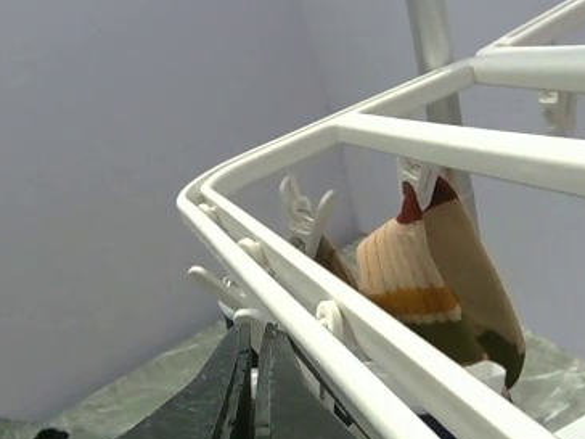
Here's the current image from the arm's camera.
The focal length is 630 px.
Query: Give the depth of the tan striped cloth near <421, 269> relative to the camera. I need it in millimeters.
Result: 362 mm
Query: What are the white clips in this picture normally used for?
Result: They are normally used to hold laundry in place while it dries.
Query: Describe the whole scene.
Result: A white frame with several clips on it fills much of the view, and a striped piece of fabric hangs from one of the clips. Dark gripper fingers reach in from the bottom edge. Behind them are plain pale walls and a greyish-green floor.
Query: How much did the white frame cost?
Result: The photo can't tell that.
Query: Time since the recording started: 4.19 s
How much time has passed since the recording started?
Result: 4.19 s have passed since the recording started.
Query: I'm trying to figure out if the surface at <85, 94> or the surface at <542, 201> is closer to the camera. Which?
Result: The surface at <542, 201>
